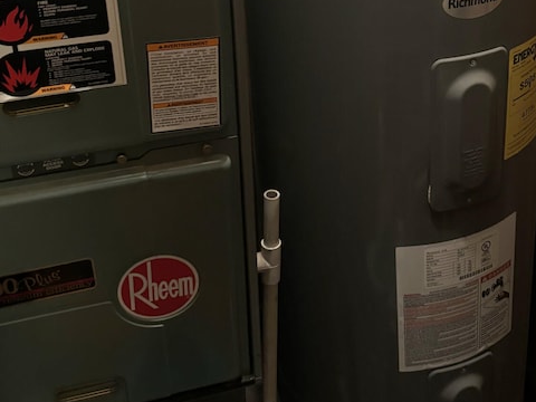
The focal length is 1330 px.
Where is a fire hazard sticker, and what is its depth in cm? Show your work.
Pixel: (455, 297)
Endpoints: (402, 371), (513, 213)
Apparent size = sqrt((513 - 402)**2 + (371 - 213)**2) = 193 px
Actual size ~ 32.8 cm
Distance = focal length * actual size / apparent size = 1330 * 32.8 / 193 = 226.0 cm
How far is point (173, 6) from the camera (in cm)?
181.2
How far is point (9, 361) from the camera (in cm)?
191.9
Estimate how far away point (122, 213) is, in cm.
189.9
